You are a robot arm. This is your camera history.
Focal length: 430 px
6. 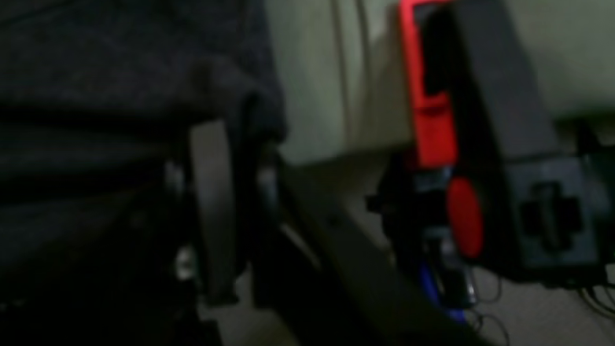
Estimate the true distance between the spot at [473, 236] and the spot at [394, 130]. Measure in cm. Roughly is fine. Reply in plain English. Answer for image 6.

4 centimeters or so.

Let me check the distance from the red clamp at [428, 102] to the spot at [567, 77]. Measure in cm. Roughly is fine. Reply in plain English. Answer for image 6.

Around 4 centimeters, point to point.

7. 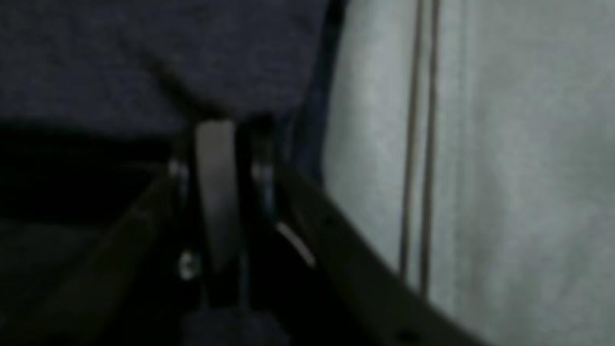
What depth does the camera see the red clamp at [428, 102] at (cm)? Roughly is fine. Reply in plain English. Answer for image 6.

Approximately 15 centimeters.

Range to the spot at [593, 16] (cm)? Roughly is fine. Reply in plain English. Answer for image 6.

The depth is 15 centimeters.

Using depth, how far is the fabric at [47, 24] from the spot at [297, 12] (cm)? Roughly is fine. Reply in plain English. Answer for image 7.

Estimated: 9 centimeters.

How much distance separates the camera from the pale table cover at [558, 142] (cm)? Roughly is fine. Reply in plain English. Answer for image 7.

I'd estimate 17 centimeters.

